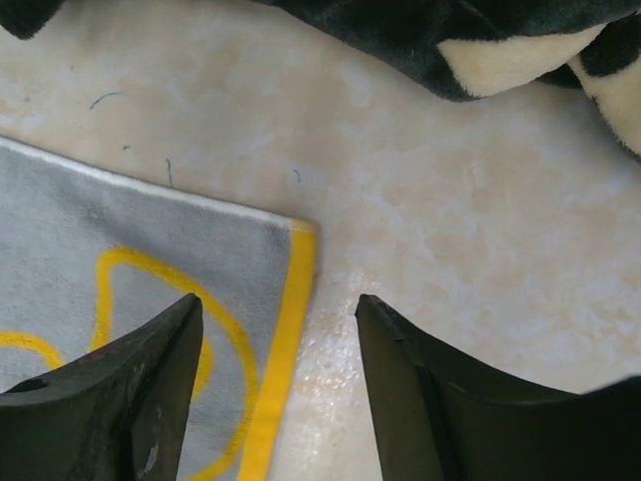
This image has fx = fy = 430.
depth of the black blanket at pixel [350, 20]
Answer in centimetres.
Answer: 17.8
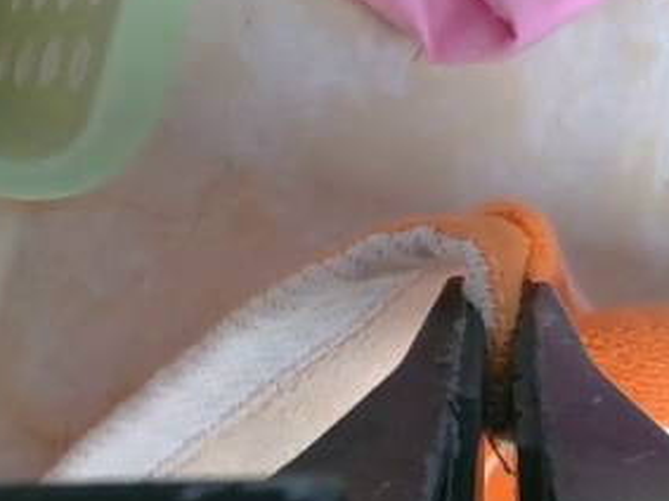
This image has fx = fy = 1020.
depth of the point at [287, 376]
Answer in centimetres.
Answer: 16.8
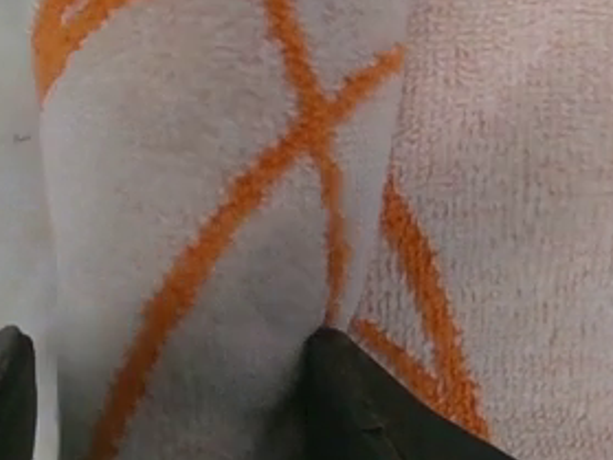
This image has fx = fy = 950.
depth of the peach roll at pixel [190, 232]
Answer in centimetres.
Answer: 12.7
